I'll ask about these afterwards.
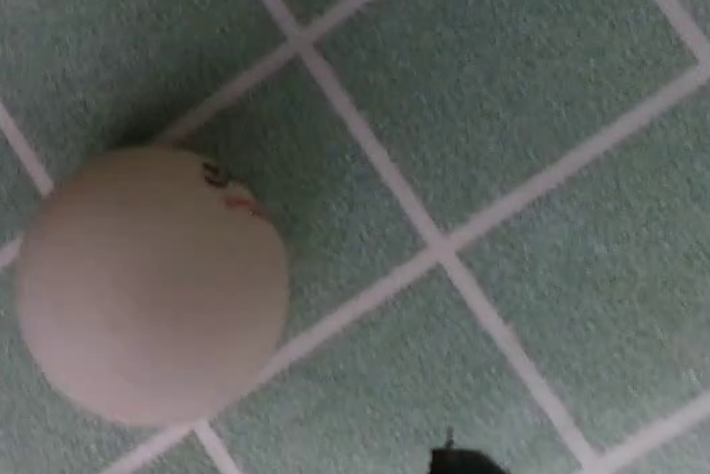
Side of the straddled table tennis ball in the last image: left.
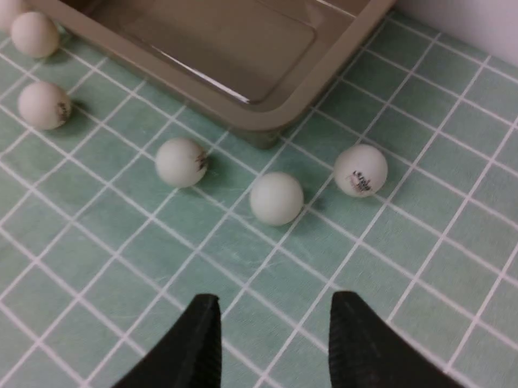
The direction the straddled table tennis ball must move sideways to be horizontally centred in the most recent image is right.
